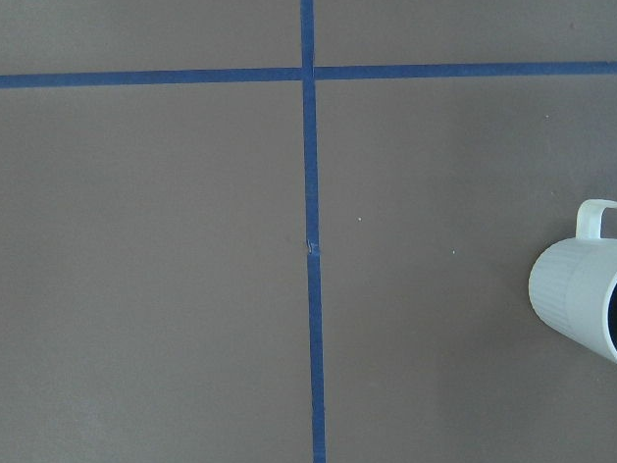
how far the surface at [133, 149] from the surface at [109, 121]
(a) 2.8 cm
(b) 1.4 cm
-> a
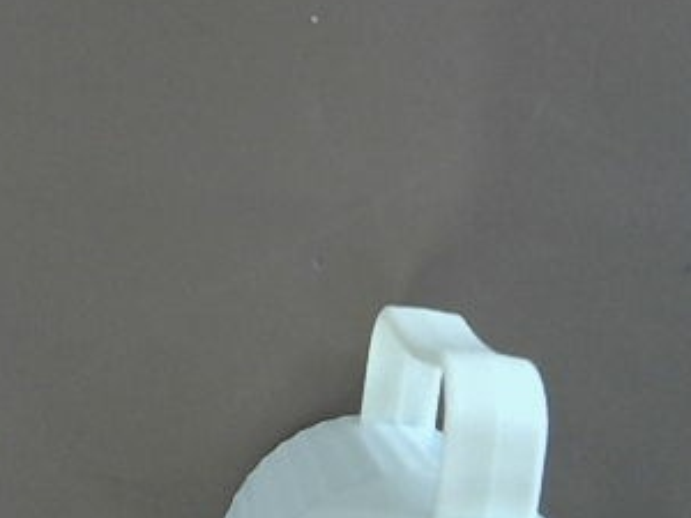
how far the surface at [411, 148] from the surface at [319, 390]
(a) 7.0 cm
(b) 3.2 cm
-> a
